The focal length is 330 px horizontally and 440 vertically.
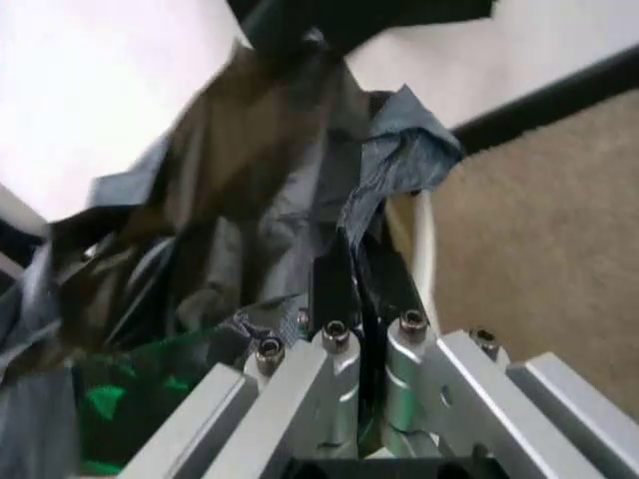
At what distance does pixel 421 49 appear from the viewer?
17.67 inches

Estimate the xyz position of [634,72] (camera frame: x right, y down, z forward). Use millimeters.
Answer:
(440, -173, 442)

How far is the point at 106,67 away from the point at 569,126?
0.704 m

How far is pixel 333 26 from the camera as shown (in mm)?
411

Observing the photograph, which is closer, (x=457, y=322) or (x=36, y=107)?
(x=457, y=322)

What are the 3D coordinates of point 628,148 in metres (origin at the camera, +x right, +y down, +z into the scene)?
(0.411, -0.090, 0.419)

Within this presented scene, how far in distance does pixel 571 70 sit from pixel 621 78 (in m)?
0.066

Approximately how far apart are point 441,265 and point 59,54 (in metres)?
0.626

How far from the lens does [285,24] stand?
0.391m

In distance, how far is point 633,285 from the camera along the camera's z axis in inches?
13.76

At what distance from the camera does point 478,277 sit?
0.438m

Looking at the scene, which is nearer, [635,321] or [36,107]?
[635,321]

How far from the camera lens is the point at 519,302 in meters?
0.398

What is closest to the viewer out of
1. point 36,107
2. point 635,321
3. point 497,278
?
point 635,321

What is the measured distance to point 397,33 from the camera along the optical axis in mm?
439

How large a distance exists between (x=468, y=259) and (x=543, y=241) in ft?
0.299

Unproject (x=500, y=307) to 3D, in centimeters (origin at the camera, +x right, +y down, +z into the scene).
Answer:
(23.5, 6.4, 40.6)

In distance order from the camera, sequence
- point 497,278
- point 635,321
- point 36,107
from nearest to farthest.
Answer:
1. point 635,321
2. point 497,278
3. point 36,107

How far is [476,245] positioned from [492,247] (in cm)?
2.1

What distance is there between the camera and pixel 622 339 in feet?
1.095

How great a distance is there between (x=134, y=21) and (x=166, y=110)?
0.353 feet

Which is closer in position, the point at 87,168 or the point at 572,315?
the point at 572,315

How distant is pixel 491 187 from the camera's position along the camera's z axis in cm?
49.0
